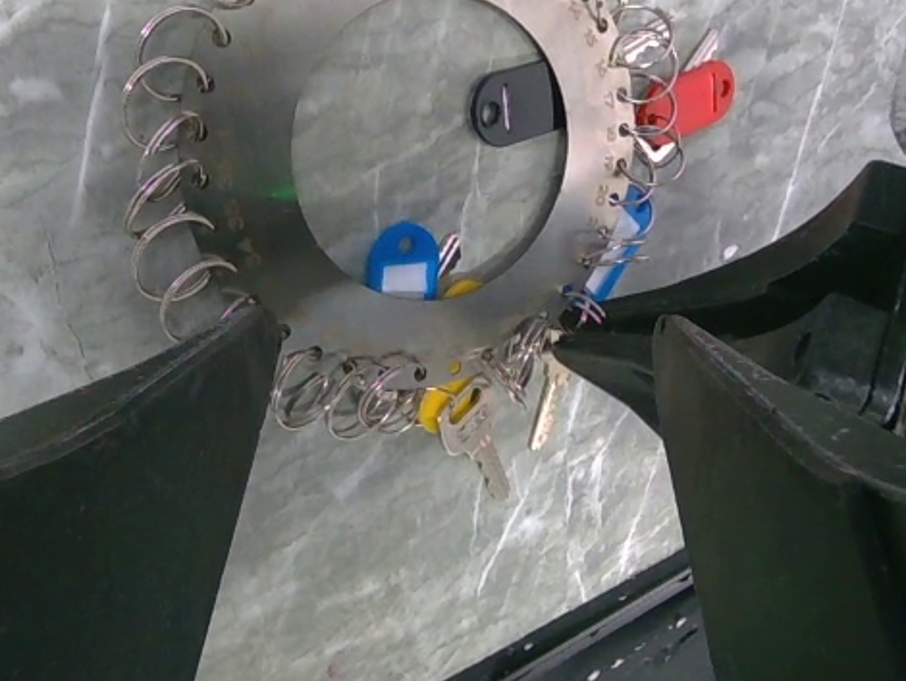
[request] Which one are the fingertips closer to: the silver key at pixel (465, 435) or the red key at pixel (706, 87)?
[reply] The silver key is closer.
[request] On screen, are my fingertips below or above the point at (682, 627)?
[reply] The fingertips appear above the point at (682, 627) in the photo.
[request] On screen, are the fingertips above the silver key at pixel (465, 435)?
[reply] Yes.
